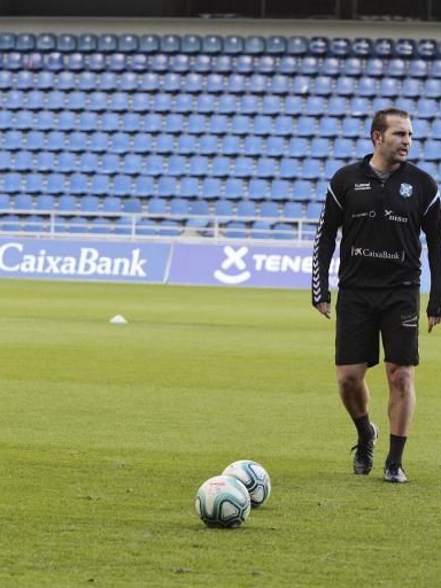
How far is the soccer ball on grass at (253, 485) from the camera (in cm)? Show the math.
Edge pixels: (233, 461), (267, 500)
Real size ≈ 25.9 cm
Size in pixels = √((267 − 233)² + (500 − 461)²) = 52 px
Focal length ≈ 3280 px
Depth = focal length × real size / size in pixels = 3280 × 25.9 / 52 = 1633.7 cm
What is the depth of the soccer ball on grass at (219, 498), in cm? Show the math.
Edge pixels: (194, 501), (251, 501)
Real size ≈ 26.3 cm
Size in pixels = 251 − 194 = 57 px
Depth = focal length × real size / size in pixels = 3280 × 26.3 / 57 = 1513.4 cm
